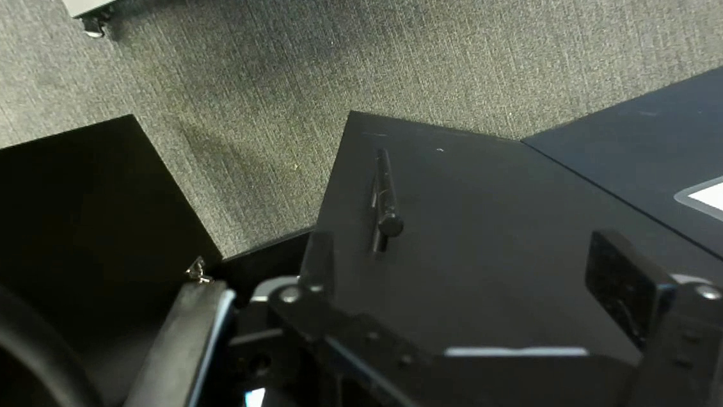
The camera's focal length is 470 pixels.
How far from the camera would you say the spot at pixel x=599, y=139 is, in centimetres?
66.5 centimetres

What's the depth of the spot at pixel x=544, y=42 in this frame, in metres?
0.870 metres

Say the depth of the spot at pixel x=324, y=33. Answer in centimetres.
88.3 centimetres

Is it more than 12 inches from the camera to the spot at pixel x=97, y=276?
yep

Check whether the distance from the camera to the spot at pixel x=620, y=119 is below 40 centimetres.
nope

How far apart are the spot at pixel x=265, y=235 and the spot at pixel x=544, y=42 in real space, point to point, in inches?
27.0 inches

